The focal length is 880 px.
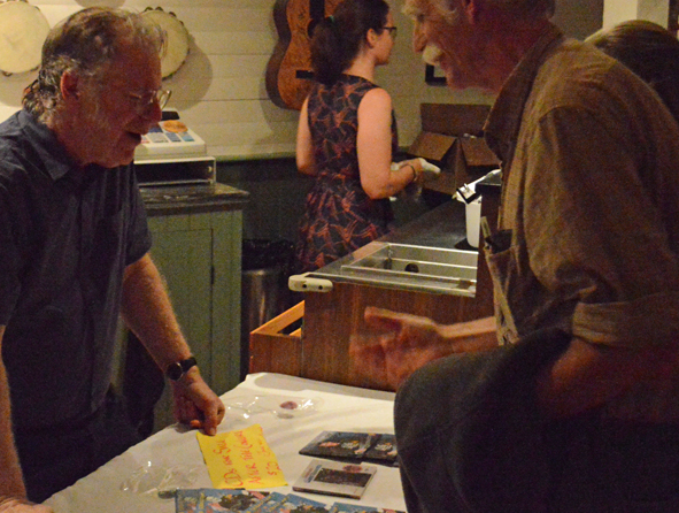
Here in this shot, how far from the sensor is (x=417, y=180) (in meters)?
3.91

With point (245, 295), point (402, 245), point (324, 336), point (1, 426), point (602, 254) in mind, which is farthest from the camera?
point (245, 295)

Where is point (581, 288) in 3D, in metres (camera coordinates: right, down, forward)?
(0.28, 0.04, 1.03)

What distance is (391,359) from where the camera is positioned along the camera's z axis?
1.37m

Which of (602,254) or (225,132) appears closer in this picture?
(602,254)

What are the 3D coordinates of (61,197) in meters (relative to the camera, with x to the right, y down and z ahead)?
(-0.58, -0.12, 1.83)

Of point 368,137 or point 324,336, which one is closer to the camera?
point 324,336

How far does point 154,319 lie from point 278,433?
1.59 feet

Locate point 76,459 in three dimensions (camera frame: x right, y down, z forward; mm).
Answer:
(-579, 446, 1946)

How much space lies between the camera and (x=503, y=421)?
1072mm

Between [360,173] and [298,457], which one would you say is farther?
[360,173]

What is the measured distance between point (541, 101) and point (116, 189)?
4.03ft

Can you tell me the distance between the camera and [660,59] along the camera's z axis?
61.0 inches

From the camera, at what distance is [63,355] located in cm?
188

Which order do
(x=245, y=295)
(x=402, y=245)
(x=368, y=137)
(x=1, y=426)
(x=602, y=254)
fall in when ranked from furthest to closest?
(x=245, y=295), (x=368, y=137), (x=402, y=245), (x=1, y=426), (x=602, y=254)

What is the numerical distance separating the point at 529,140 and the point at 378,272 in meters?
1.25

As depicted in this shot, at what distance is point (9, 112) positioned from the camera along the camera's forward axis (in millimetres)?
4462

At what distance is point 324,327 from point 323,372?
4.5 inches

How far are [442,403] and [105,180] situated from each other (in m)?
1.14

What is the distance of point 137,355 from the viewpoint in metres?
3.53

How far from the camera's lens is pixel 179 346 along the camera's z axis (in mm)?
2189

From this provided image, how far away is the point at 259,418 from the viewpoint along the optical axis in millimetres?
2016

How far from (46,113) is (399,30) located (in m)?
3.98
